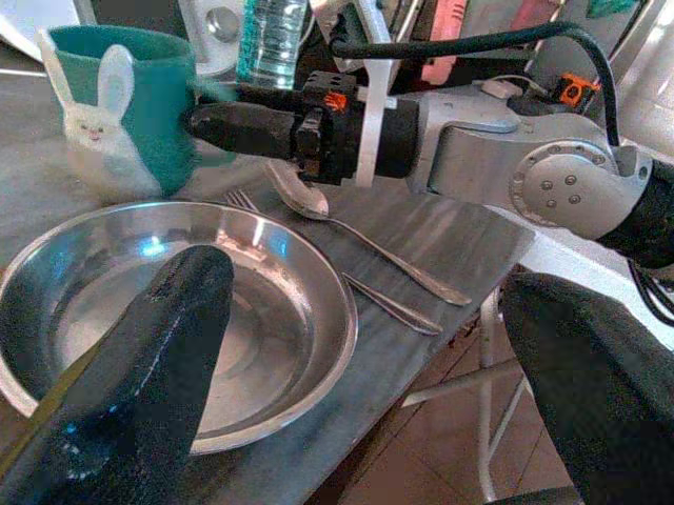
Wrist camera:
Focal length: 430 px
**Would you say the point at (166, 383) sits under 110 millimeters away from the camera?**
Yes

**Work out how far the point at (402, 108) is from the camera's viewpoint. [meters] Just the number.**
0.233

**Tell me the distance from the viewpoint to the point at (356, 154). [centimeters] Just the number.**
23.5

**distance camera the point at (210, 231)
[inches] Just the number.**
9.9

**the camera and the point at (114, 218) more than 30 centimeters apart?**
No

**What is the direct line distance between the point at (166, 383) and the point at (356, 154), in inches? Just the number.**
7.4

